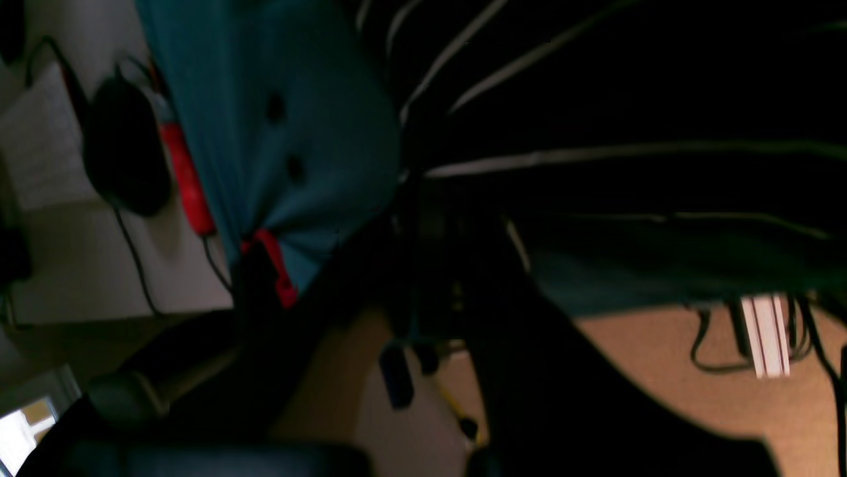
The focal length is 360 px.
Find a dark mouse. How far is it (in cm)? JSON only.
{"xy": [128, 173], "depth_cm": 27.3}
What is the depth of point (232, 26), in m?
0.20
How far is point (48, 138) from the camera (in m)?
0.34
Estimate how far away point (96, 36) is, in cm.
27.7
